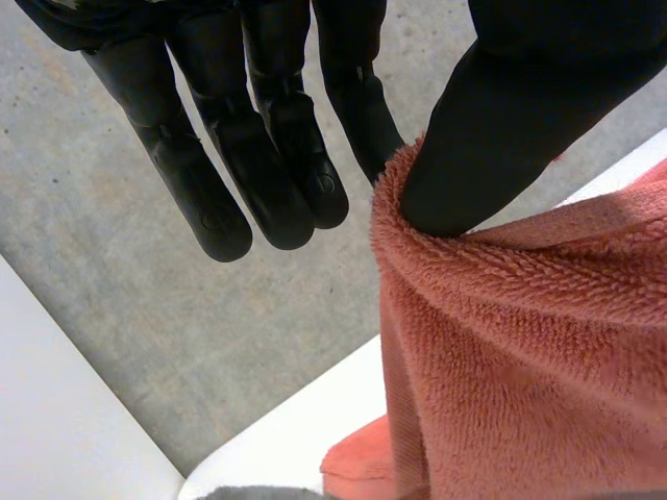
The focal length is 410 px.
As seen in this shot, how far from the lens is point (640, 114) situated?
2.134 feet

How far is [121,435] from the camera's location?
0.567m

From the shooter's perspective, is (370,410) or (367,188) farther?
(367,188)

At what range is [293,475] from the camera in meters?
0.422

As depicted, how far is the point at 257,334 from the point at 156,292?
0.542 ft

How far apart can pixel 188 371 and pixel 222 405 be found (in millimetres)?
76

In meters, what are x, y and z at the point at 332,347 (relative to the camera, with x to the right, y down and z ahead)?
(-0.003, 0.148, 0.644)

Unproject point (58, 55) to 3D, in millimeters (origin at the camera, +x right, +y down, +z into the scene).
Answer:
(-391, -281, 575)

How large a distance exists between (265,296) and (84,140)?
1.137 ft

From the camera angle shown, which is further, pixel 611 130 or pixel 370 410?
pixel 611 130

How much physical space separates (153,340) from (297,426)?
0.867 feet

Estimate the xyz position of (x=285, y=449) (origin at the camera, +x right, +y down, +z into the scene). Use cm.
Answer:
(-6.0, 23.6, 48.9)

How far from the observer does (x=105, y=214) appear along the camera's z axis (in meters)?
0.599

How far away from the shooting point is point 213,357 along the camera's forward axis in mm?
631

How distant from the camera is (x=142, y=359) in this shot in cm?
62.3

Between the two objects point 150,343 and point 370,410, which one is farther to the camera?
point 150,343

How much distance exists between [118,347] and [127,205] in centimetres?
21.6

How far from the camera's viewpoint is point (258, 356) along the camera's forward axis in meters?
0.636

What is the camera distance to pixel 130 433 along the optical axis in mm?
586

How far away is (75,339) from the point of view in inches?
24.05

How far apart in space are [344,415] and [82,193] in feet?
1.592
